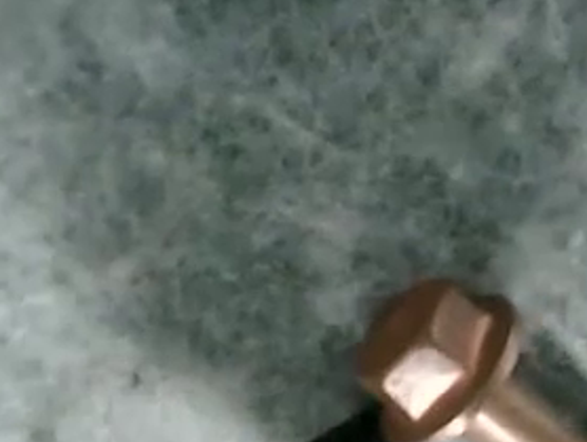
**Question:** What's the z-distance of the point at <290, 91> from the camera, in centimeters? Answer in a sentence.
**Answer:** The estimated depth of the point at <290, 91> from the camera is 10.3 centimeters.

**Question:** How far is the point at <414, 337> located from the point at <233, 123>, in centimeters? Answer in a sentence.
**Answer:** The estimated distance from the point at <233, 123> to the point at <414, 337> is 3.1 centimeters.

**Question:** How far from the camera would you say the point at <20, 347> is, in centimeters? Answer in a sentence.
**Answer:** The z-distance from the camera to the point at <20, 347> is 11.1 centimeters.

